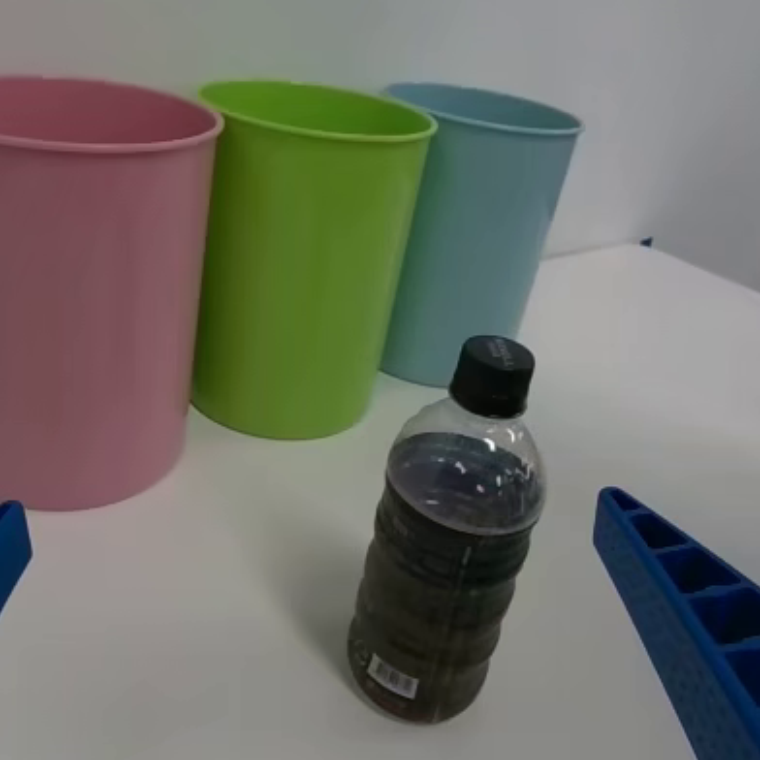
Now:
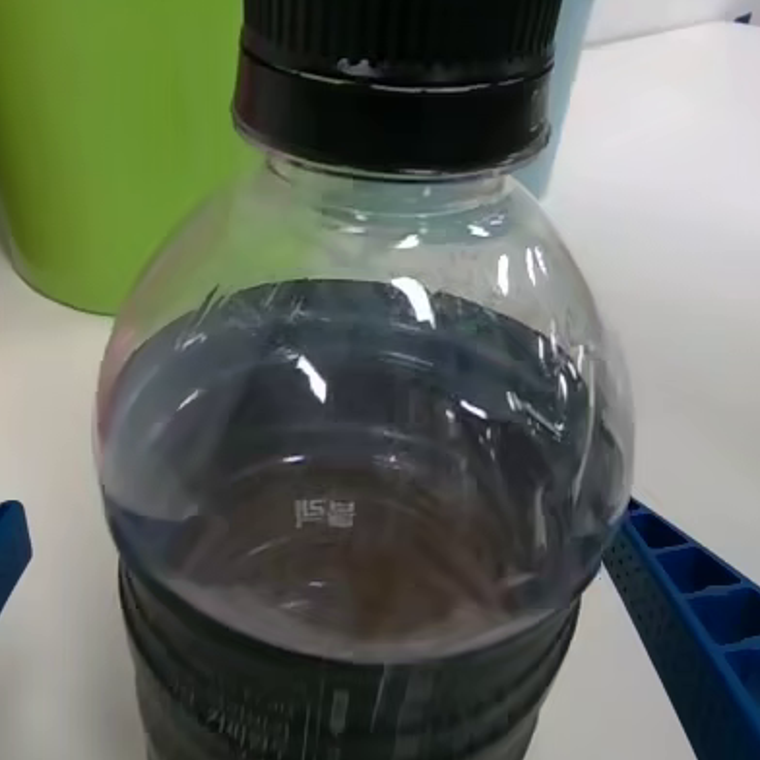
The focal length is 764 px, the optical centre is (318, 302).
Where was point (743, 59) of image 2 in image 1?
[644, 276]
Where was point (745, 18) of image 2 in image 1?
[647, 241]
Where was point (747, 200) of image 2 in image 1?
[635, 385]
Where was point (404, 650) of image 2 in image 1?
[490, 538]
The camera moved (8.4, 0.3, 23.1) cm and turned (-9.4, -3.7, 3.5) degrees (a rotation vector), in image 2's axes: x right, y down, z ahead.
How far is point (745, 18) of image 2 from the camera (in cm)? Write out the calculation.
Same point in image 1: (647, 241)
Lens distortion: small
With the camera's turn undone = (647, 241) rotated by (9.4, 3.7, -3.5) degrees = (710, 85)
Disparity in y = 85 − 18 = 67 px
Pixels from centre = 85 − 302 = -217 px
Depth = (focal length × move down − pixels from centre × move ahead) / disparity = (764 × 0.3 − (-217) × 23.1) / 67 = (229.2 − (-5012.7)) / 67 = 5241.9 / 67 = 78.2 cm
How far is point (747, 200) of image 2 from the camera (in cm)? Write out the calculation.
Same point in image 1: (635, 385)
Lens distortion: small
With the camera's turn undone = (635, 385) rotated by (9.4, 3.7, -3.5) degrees = (695, 238)
Disparity in x = 695 − 747 = -52 px
Pixels from centre = 695 − 318 = 377 px
Depth = (focal length × move right − pixels from centre × move ahead) / disparity = (764 × 8.4 − 377 × 23.1) / (-52) = (6417.6 − 8708.7) / (-52) = -2291.1 / (-52) = 44.1 cm
